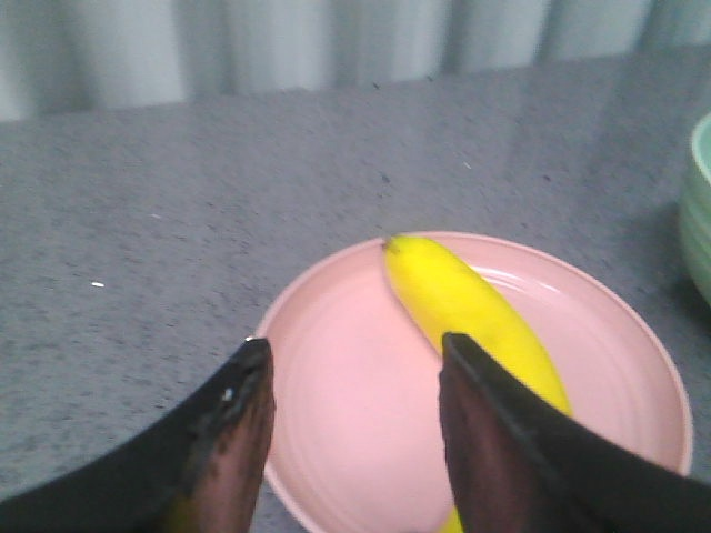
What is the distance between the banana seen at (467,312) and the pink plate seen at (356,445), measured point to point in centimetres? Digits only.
8.0
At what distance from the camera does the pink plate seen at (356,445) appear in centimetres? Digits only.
25.0
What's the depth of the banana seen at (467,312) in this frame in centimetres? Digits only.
26.2
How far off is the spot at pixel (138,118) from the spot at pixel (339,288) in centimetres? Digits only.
30.1
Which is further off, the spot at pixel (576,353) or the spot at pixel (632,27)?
spot at pixel (632,27)
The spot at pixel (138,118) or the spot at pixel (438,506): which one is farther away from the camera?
spot at pixel (138,118)
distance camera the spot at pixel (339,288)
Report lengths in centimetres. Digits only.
31.5
